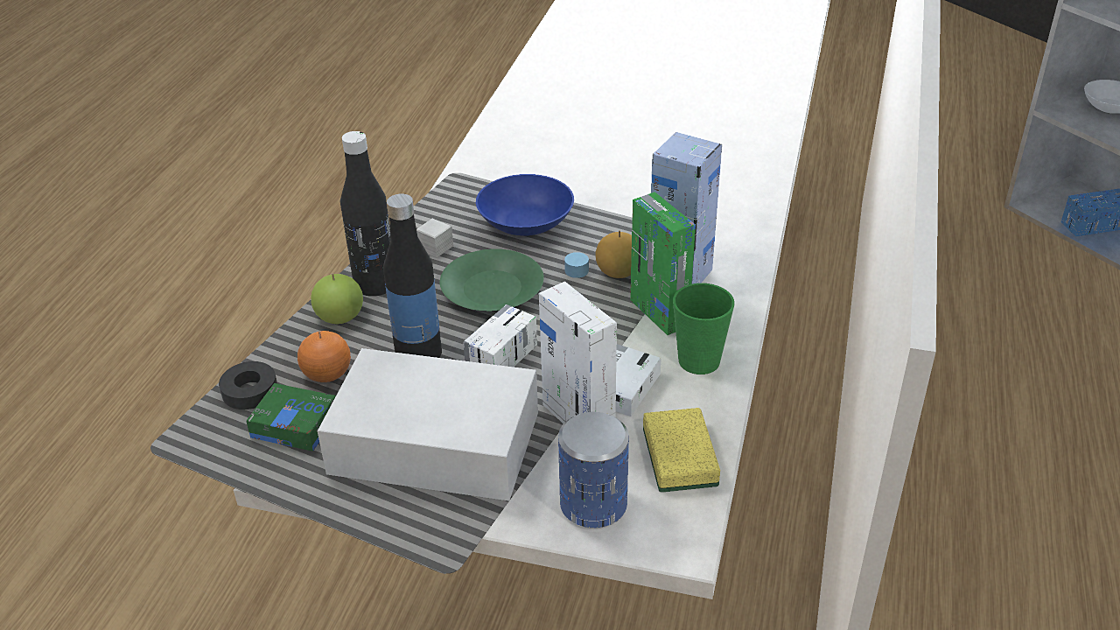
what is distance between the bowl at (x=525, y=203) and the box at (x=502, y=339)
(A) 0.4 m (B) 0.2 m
A
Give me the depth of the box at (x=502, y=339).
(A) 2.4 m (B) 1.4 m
B
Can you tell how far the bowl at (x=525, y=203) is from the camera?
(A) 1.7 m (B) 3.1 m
A
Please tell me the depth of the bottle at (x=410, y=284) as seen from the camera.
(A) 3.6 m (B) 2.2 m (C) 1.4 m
C
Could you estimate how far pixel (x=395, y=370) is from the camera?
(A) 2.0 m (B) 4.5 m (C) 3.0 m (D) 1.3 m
D
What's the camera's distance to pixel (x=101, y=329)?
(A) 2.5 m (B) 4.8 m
A
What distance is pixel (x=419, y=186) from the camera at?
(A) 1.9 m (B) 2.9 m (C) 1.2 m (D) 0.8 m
B
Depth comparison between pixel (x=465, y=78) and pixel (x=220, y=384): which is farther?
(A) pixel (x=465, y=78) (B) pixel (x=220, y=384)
A
